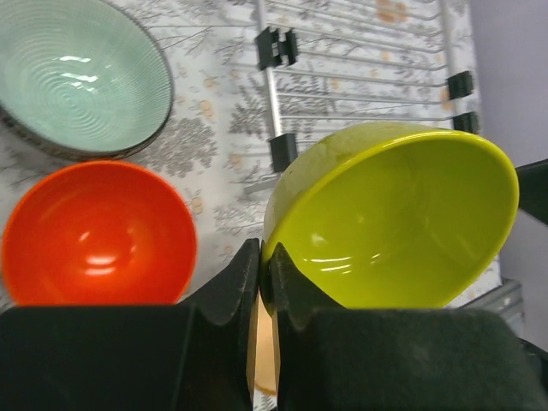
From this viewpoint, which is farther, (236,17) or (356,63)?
(356,63)

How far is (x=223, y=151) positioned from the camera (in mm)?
340

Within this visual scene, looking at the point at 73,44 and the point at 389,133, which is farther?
the point at 73,44

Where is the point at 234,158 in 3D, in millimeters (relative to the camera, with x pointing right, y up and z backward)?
(-34, 51, -346)

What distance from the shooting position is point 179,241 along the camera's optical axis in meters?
0.24

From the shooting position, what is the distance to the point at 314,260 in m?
0.18

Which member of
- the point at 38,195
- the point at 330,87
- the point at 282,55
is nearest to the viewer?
the point at 38,195

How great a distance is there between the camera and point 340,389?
0.03 metres

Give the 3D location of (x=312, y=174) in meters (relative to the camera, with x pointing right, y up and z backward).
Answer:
(0.016, 0.012, -0.118)

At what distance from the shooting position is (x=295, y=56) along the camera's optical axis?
0.29 m

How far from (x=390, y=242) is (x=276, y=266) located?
100 millimetres

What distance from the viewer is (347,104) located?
1.425ft

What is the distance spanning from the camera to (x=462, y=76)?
42.9 cm

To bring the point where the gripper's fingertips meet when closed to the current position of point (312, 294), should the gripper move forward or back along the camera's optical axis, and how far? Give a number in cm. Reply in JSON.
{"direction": "back", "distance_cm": 6.3}

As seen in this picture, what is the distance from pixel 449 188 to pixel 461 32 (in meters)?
0.59

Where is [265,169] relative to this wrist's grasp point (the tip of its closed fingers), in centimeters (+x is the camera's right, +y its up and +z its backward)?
(-0.1, 6.0, -21.5)

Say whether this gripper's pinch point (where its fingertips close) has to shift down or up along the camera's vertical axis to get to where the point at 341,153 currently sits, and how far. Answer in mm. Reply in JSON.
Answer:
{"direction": "up", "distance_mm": 37}

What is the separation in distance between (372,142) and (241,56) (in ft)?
0.94

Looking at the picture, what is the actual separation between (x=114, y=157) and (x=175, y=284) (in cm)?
9.7

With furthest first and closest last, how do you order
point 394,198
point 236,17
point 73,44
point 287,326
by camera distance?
point 236,17 > point 73,44 > point 394,198 > point 287,326

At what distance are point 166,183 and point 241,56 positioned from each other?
20.0cm

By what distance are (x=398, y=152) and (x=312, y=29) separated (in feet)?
1.06

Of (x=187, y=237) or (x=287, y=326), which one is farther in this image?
(x=187, y=237)

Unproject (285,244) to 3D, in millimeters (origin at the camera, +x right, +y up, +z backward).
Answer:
(9, -18, -169)

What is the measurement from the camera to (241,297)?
0.280 ft

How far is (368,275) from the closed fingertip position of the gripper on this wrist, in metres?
0.07

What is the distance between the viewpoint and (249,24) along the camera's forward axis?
1.188 ft
